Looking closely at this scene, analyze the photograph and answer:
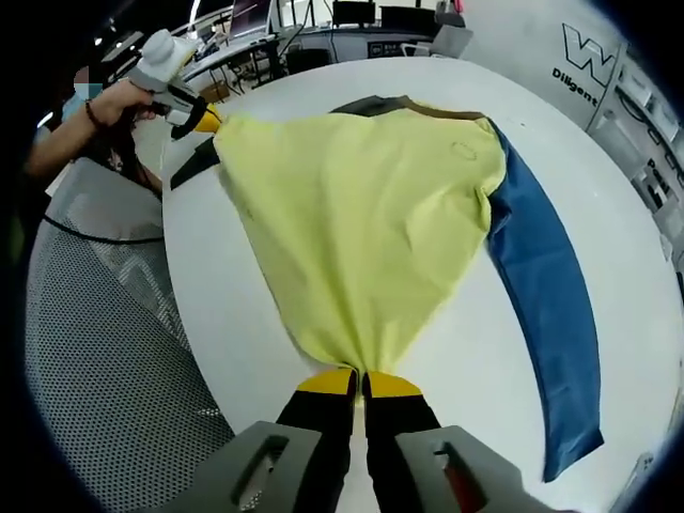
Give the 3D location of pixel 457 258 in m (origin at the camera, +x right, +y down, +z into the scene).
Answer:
(0.078, -0.007, 0.159)

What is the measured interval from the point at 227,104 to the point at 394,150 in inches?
16.98

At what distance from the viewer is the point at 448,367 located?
0.128m

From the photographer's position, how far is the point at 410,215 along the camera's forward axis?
0.172 meters

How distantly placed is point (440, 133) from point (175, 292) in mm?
331

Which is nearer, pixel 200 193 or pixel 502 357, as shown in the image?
pixel 502 357

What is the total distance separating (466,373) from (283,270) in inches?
5.72

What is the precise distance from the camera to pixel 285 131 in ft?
0.741

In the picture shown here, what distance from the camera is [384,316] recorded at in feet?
0.459

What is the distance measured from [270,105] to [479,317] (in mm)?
431

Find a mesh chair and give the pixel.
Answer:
(108,353)

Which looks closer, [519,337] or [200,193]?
[519,337]

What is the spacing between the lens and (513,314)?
140 mm

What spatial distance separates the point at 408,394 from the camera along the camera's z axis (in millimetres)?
83

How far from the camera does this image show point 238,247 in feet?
0.560

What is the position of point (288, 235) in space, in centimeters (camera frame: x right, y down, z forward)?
(-5.1, -2.4, 16.7)

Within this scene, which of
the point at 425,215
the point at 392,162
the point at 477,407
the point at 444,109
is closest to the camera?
the point at 477,407

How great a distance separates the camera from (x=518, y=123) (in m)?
0.287
